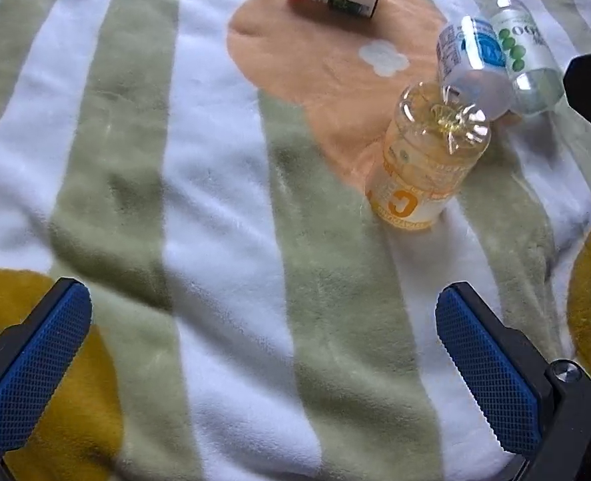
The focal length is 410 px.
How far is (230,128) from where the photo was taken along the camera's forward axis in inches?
10.91

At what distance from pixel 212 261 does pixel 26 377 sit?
15.8 cm

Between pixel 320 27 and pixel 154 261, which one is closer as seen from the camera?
pixel 154 261

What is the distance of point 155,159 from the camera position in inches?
10.06

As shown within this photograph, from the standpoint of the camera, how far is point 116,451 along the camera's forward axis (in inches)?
6.29

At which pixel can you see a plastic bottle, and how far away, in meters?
(428,165), 0.219 meters

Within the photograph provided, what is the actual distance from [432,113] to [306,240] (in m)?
0.106

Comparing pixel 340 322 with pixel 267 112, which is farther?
pixel 267 112

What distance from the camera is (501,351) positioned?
0.085m

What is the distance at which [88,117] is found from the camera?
0.869ft

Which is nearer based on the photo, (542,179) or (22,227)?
(22,227)

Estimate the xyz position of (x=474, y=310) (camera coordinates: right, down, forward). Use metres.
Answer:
(0.048, 0.020, 0.102)

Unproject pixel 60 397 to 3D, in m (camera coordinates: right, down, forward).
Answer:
(-0.107, 0.080, 0.162)

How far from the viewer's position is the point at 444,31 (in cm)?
29.9

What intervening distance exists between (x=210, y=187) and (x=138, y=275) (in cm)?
7.2

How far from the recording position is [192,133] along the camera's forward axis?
0.885ft

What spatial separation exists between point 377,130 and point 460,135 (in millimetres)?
95

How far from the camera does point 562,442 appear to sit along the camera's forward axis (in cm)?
5.6
